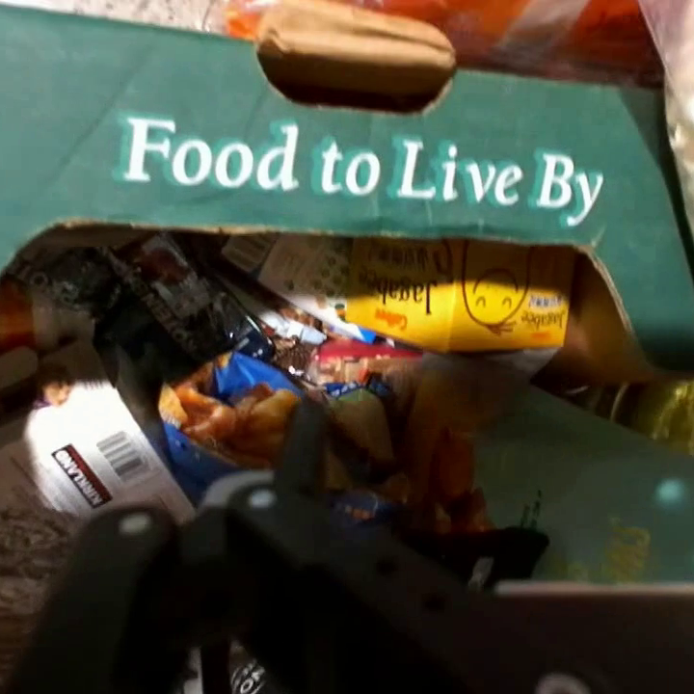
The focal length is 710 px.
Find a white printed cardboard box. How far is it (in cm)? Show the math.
Position in the image: (35, 441)
Edge pixels: (56, 352), (58, 510)
Apparent size = √((58 − 56)² + (510 − 352)²) = 158 px
Physical size ≈ 9.2 cm
Distance from the camera = focal length × physical size / apparent size = 710 × 9.2 / 158 = 41.3 cm
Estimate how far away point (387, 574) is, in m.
0.09
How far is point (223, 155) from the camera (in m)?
0.21
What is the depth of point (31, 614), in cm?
37.1
